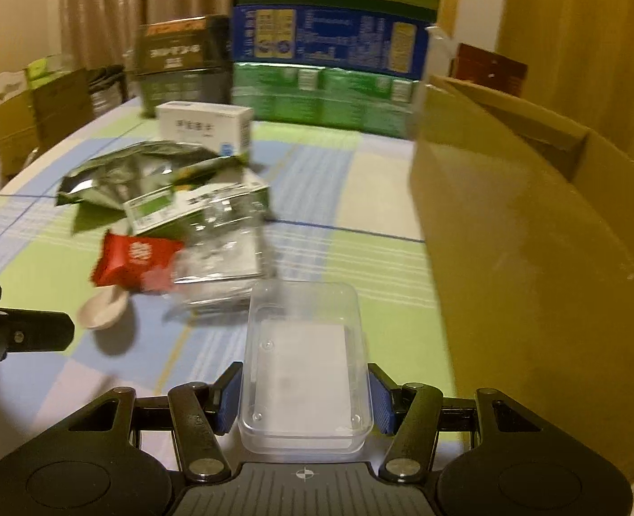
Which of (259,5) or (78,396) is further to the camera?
(259,5)

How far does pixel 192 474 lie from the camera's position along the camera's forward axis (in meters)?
0.050

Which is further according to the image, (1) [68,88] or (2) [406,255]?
(1) [68,88]

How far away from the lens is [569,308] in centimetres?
8.5

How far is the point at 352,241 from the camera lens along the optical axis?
10.59 inches

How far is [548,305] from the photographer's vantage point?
97 millimetres

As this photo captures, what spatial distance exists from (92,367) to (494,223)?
23.3cm

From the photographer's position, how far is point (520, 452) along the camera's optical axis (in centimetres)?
5.2

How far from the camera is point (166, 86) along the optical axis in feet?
1.440

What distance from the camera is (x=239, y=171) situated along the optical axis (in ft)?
0.922

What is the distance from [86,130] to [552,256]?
64.6 centimetres

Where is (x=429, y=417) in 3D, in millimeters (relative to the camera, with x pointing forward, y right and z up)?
(72, 28, -38)

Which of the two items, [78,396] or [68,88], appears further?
[68,88]

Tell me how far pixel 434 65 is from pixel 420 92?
0.160 feet

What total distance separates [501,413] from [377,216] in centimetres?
24.1

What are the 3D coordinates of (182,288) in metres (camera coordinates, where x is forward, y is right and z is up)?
(0.188, -0.080, -0.017)

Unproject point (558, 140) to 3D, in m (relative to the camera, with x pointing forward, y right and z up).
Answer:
(0.280, 0.263, 0.135)

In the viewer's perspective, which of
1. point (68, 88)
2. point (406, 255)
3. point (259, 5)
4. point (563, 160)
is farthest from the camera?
point (68, 88)

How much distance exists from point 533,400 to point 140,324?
21.2 centimetres

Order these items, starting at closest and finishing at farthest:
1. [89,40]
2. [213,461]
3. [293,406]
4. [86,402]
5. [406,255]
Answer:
[213,461] < [293,406] < [86,402] < [406,255] < [89,40]

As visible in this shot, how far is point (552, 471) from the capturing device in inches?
1.73

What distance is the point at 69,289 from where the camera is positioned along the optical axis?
0.666 feet

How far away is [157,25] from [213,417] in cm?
54.1
